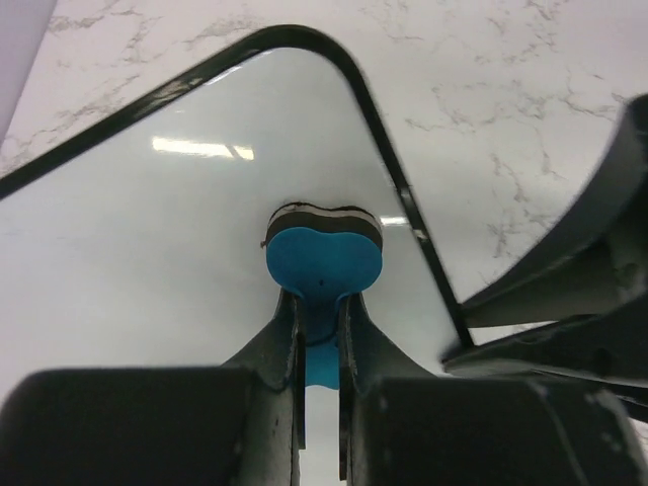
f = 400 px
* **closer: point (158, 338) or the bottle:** not in the image
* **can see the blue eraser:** yes
